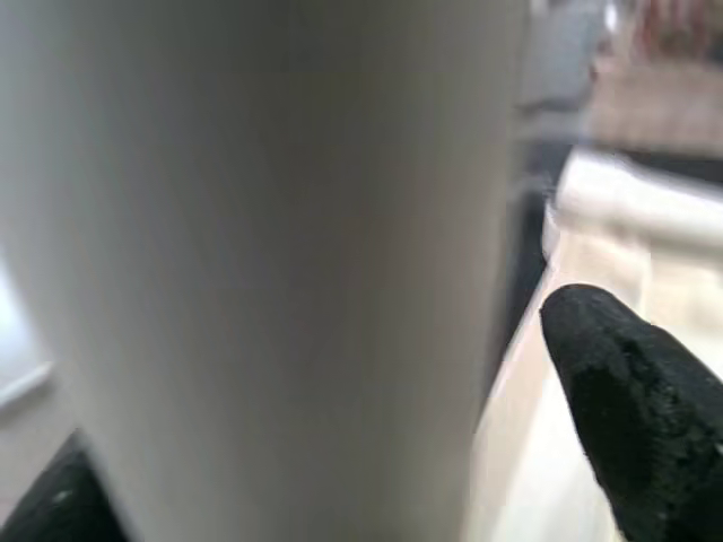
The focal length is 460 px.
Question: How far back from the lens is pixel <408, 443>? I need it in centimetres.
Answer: 6 centimetres.

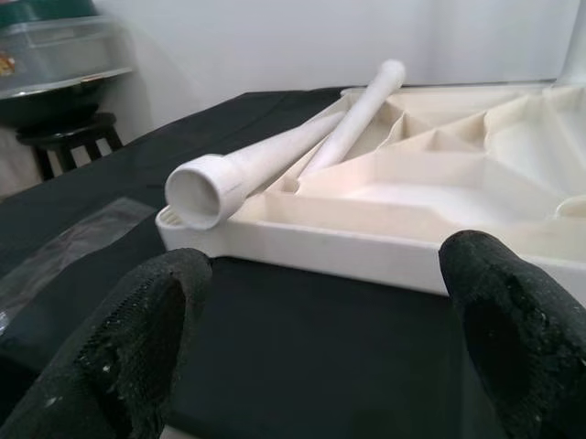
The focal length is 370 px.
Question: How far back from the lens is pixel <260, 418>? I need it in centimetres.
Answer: 18 centimetres.

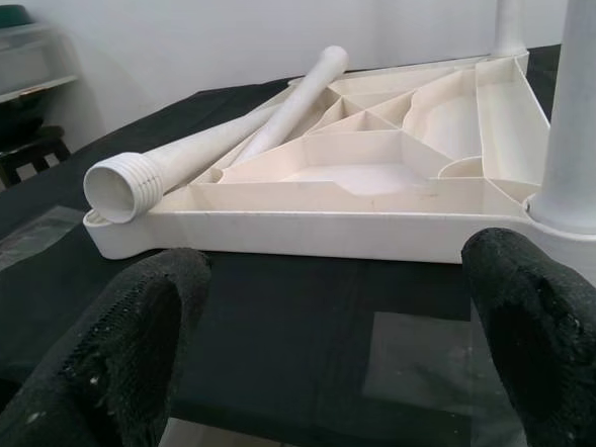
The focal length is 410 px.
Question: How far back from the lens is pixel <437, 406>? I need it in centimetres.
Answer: 18 centimetres.

